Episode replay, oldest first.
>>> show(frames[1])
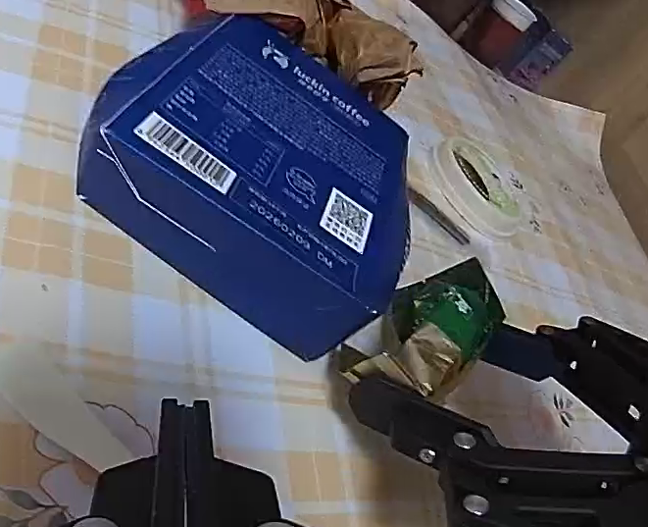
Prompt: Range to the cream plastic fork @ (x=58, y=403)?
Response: The estimated depth of the cream plastic fork @ (x=58, y=403) from the camera is 16.6 centimeters.

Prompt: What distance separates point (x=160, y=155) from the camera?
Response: In this image, the depth of point (x=160, y=155) is roughly 19.3 centimeters.

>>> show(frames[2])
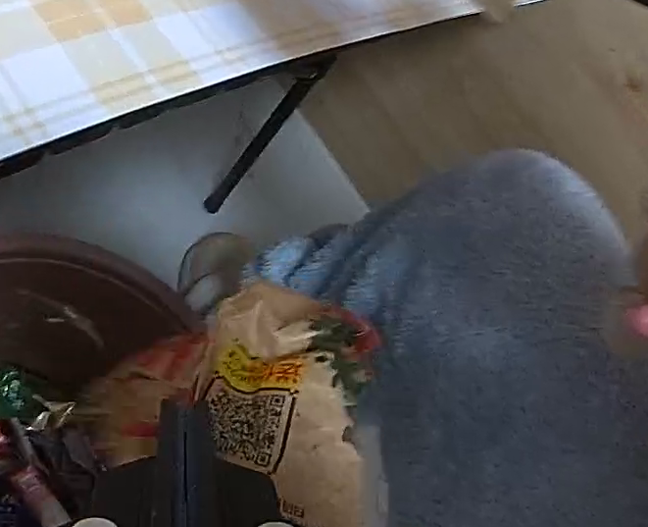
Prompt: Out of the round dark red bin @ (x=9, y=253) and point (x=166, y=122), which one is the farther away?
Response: From the camera's viewpoint, the farther of the round dark red bin @ (x=9, y=253) and point (x=166, y=122) is point (x=166, y=122).

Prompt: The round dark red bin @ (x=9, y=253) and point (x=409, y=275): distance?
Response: The round dark red bin @ (x=9, y=253) and point (x=409, y=275) sit about 24.4 centimeters from each other.

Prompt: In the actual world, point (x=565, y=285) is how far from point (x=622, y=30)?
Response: Taking depth into account, point (x=565, y=285) and point (x=622, y=30) are 47.8 centimeters apart.

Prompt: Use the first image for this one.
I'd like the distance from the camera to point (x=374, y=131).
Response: Seen from the camera, point (x=374, y=131) lies at a depth of 30.1 centimeters.

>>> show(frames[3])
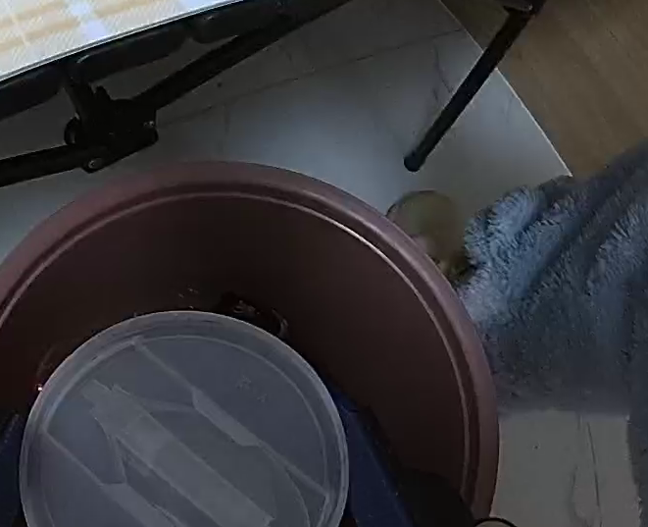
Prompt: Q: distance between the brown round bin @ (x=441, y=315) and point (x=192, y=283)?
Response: The distance separating the brown round bin @ (x=441, y=315) and point (x=192, y=283) is roughly 16.1 centimeters.

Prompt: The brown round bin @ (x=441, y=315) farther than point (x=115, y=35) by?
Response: Measured from the camera, the brown round bin @ (x=441, y=315) sits behind point (x=115, y=35) by 18.6 centimeters.

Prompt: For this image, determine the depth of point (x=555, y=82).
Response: The z-distance from the camera to point (x=555, y=82) is 81.8 centimeters.

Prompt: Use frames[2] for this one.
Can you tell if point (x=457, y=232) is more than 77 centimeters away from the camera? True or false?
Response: False

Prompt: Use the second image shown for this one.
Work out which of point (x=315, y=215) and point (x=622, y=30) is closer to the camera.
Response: Measured from the camera, the closer of point (x=315, y=215) and point (x=622, y=30) is point (x=622, y=30).

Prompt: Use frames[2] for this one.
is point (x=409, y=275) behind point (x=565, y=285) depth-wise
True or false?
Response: True

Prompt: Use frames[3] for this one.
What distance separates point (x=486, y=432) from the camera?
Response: Point (x=486, y=432) lies at roughly 28.7 centimeters from the camera.

